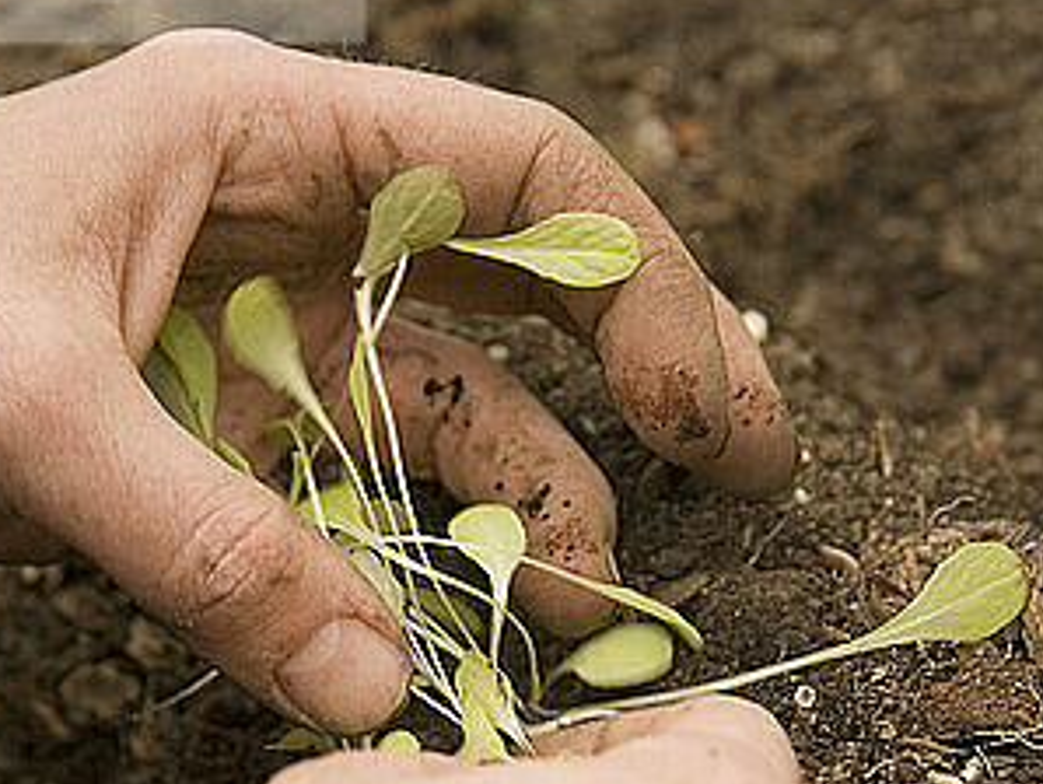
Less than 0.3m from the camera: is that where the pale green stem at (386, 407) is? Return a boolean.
false
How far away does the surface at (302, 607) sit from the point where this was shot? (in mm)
~430mm
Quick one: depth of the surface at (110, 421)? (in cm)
~42.9cm
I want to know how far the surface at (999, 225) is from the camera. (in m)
~0.624m
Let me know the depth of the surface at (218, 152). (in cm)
~45.1cm
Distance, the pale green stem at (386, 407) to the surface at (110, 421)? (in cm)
~4.0cm
